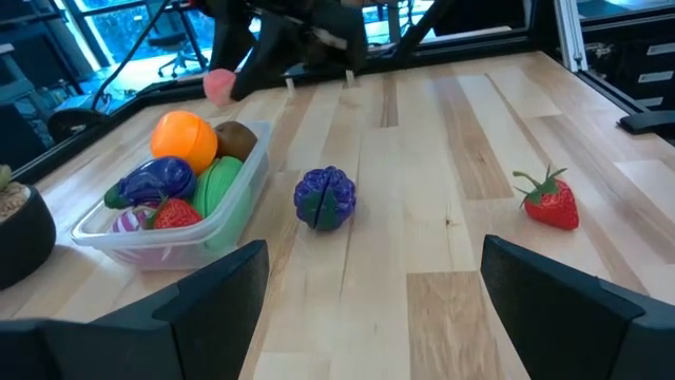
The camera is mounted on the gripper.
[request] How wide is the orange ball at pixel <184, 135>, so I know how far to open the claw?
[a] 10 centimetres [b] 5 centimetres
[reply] b
